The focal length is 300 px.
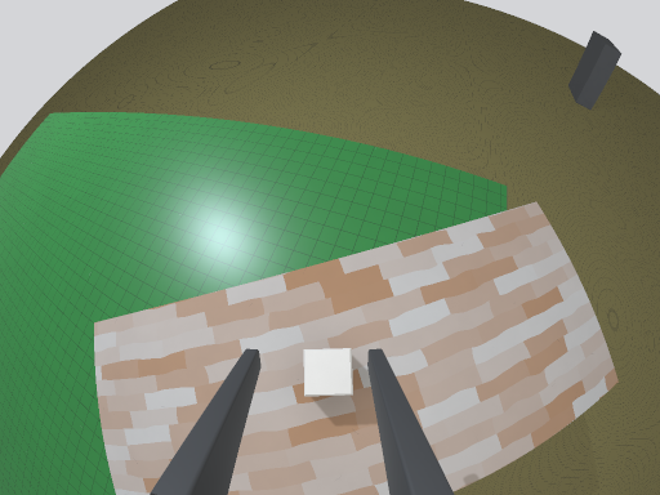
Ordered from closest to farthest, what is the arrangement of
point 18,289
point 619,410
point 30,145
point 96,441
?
point 96,441 → point 18,289 → point 30,145 → point 619,410

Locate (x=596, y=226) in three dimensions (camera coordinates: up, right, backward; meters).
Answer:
(0.112, 1.402, -1.144)

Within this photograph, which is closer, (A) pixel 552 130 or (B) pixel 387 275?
(B) pixel 387 275

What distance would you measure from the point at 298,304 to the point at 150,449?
9.13 inches

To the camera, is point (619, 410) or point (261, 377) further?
point (619, 410)

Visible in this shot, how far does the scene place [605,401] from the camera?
0.77 m

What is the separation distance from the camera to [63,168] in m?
0.44

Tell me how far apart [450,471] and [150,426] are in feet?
1.00

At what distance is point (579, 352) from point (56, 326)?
67.6 cm

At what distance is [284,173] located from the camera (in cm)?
37.8

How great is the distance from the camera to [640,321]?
889 mm

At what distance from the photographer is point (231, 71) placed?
6.133 ft

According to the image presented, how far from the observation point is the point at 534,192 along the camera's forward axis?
1.25 metres

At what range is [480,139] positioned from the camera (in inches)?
55.84

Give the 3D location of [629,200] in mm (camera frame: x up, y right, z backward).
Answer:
(299, 1901, -1212)

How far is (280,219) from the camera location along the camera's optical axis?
34.6cm

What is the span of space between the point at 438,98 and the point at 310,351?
181.0 cm
